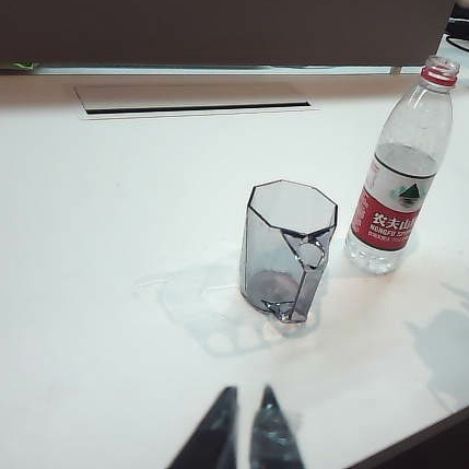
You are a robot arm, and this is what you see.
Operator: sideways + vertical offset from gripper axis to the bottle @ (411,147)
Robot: Right: 11.1 cm, then down: 9.4 cm
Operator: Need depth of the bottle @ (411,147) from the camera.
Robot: About 46.1 cm
